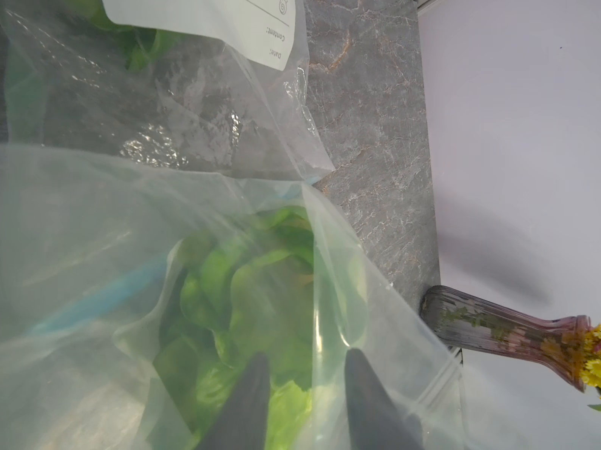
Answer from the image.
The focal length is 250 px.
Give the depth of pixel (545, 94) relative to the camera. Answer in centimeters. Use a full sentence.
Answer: Relative to the camera, pixel (545, 94) sits at a depth of 42.3 cm.
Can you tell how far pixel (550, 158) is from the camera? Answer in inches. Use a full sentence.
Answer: Relative to the camera, pixel (550, 158) sits at a depth of 17.1 in.
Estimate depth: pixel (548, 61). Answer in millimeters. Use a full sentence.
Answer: The camera is separated from pixel (548, 61) by 413 mm.
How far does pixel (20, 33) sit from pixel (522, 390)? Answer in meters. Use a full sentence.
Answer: The straight-line distance between pixel (522, 390) and pixel (20, 33) is 0.886 m.
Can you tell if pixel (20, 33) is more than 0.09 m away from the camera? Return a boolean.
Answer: True
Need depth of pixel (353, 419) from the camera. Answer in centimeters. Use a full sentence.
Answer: The estimated depth of pixel (353, 419) from the camera is 8.2 cm.
